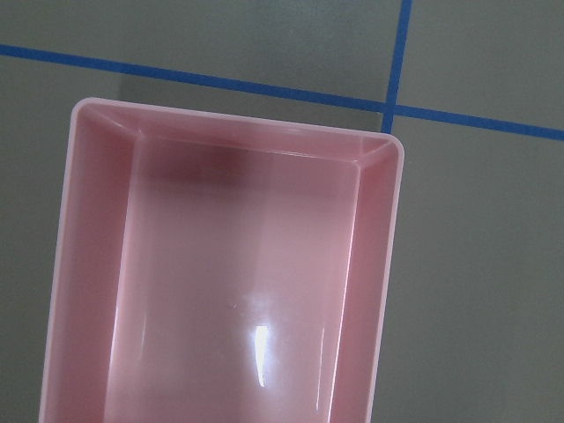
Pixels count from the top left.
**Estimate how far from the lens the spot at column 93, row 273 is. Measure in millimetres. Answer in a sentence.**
The z-distance from the camera to the spot at column 93, row 273 is 355 millimetres.

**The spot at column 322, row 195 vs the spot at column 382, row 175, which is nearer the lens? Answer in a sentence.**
Between the spot at column 382, row 175 and the spot at column 322, row 195, the nearer to the camera turns out to be the spot at column 382, row 175.

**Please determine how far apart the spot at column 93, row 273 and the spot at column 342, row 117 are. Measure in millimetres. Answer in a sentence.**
Measured in 3D, the distance from the spot at column 93, row 273 to the spot at column 342, row 117 is 272 millimetres.

